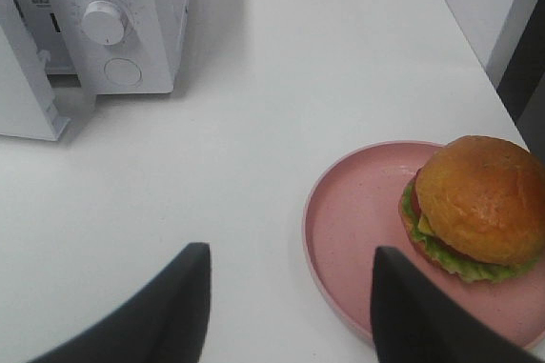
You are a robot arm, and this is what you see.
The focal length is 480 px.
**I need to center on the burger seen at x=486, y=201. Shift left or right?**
Right

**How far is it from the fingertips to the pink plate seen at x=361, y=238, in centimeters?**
28.8 centimetres

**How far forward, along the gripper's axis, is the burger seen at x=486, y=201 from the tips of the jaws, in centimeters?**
19.4 centimetres

